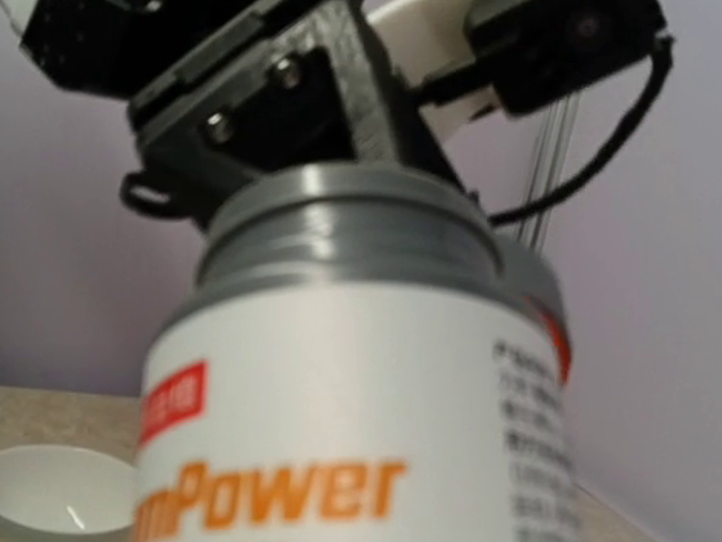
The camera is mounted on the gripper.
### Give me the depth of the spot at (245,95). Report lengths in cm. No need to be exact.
18 cm

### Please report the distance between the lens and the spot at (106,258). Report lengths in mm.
827 mm

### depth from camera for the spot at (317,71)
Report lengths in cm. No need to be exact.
18 cm

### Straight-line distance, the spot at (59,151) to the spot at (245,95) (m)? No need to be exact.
0.66 m

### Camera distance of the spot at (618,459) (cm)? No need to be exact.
86 cm

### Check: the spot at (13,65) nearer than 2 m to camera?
yes

